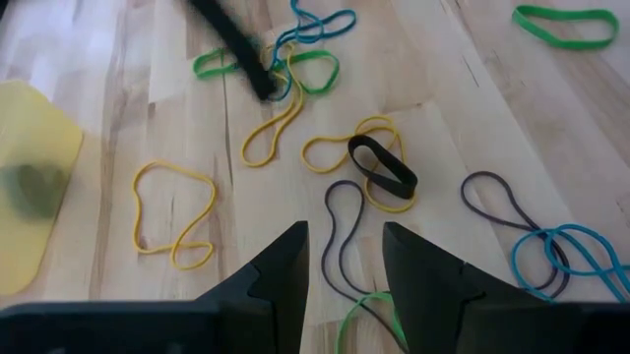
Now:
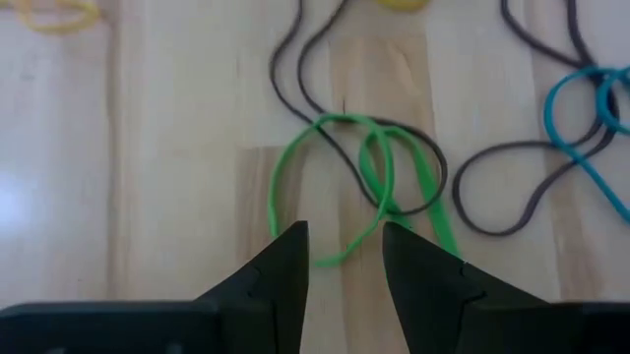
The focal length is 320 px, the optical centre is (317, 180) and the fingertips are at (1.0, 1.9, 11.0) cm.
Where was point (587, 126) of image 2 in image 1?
[547, 273]
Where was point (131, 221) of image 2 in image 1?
out of view
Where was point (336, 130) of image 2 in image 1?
[373, 304]
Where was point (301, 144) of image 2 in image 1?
[352, 317]
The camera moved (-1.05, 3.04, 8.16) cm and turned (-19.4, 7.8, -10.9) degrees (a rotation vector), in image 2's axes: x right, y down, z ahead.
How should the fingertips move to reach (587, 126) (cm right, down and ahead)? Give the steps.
In image 1: (547, 273)
Lens distortion: small
With the camera's turn undone = (547, 273) rotated by (19.4, -7.8, 10.9) degrees = (468, 192)
Disparity in x = 468 - 587 = -119 px
Pixels from centre = 468 - 317 = 151 px
Depth = (focal length * move right - pixels from centre * move ahead) / disparity = (320 * (-1.05) - 151 * 8.16) / (-119) = (-336 - 1232.16) / (-119) = -1568.16 / (-119) = 13.2 cm
Right of the camera: about 11.3 cm
Down from the camera: about -2.3 cm
From the fingertips = (right, down, depth) - fingertips = (11.3, -2.3, 13.2) - (1.0, 1.9, 11.0) = (10.3, -4.2, 2.2) cm
Between the fingers? no
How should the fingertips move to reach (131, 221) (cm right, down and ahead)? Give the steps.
In image 1: out of view, so can't triangulate
Estimated depth: about 13.8 cm
Right of the camera = (x - centre x) * depth / focal length = (131 - 317) * 13.8 / 320 = -8.0 cm
Down from the camera = (y - centre y) * depth / focal length = (221 - 180) * 13.8 / 320 = 1.8 cm
From the fingertips = (right, down, depth) - fingertips = (-8.0, 1.8, 13.8) - (1.0, 1.9, 11.0) = (-9.0, -0.1, 2.8) cm
Between the fingers? no
